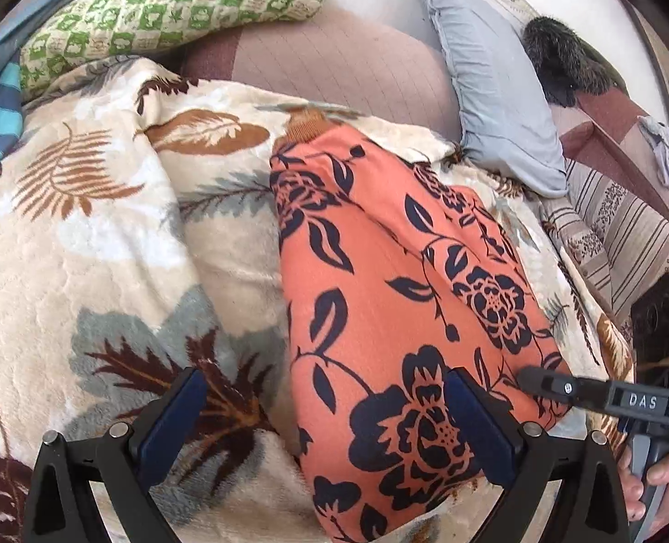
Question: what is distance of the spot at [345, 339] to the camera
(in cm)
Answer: About 10.9cm.

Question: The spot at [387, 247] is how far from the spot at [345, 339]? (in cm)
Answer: About 6.1cm.

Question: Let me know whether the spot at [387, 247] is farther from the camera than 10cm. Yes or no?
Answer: Yes.

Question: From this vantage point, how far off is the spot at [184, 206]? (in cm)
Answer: About 18.7cm.

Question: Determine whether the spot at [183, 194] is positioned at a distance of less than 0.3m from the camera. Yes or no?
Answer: Yes.

